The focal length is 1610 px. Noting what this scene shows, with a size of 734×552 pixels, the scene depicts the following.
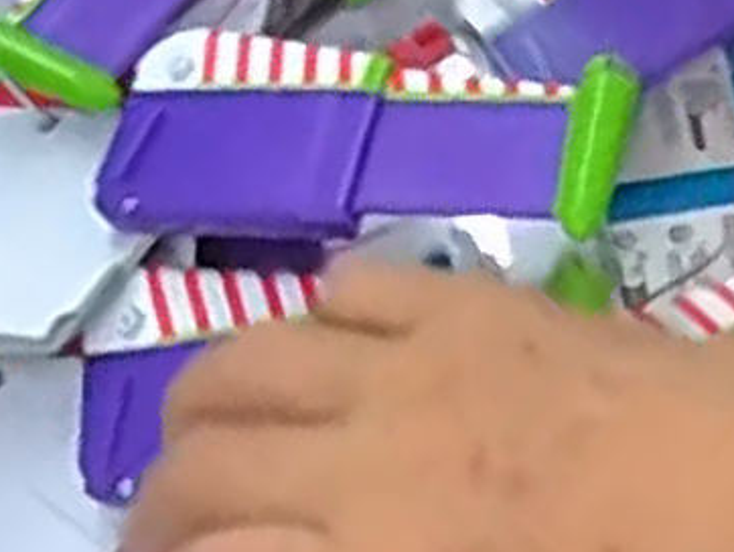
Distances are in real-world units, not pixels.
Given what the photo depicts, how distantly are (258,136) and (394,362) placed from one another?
75 mm

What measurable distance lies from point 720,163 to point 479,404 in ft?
0.496

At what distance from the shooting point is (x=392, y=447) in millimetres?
298

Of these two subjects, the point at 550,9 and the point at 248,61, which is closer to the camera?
the point at 248,61

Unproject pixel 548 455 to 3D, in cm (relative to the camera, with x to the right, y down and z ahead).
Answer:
(3.3, 3.3, 29.6)

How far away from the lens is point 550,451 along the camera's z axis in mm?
297

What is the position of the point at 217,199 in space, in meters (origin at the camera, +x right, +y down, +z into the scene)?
(-0.033, -0.017, 0.355)

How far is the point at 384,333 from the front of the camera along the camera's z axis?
0.316 m

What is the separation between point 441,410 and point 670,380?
1.74 inches

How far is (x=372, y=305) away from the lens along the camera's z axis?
1.055 feet

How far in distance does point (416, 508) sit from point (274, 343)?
0.049 m

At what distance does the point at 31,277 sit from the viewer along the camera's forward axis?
37.1 centimetres

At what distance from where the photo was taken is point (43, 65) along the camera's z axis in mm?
385

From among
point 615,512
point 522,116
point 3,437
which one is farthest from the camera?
point 3,437

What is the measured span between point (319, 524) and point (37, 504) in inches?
4.04

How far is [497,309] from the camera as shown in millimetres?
314

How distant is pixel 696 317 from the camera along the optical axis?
0.363 metres

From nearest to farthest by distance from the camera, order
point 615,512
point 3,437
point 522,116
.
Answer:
point 615,512 < point 522,116 < point 3,437

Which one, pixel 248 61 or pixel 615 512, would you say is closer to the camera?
pixel 615 512

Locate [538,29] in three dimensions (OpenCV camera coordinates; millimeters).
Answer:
(44, -64, 411)

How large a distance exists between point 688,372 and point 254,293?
0.346ft

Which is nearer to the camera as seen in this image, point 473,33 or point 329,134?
point 329,134

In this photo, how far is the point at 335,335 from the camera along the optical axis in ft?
1.046
